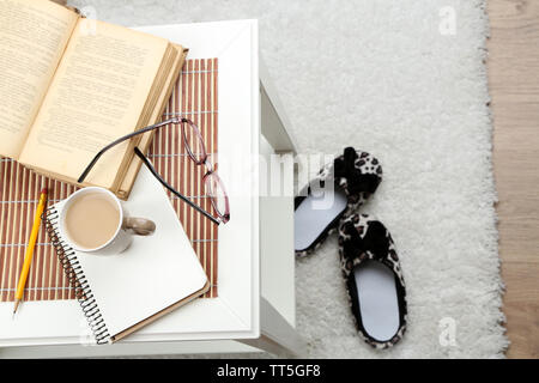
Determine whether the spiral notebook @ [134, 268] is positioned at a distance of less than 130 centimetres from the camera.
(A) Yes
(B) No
A

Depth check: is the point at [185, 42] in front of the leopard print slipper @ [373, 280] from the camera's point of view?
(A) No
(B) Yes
B

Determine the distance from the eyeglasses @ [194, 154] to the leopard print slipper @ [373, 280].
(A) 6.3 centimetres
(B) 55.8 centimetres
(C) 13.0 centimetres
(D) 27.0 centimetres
B

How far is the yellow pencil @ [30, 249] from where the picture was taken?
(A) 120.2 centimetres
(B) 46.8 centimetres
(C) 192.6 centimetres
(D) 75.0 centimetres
D

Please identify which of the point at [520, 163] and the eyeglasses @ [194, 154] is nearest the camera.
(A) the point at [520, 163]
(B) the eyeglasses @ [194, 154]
B

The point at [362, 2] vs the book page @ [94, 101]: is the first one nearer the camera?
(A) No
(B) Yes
A

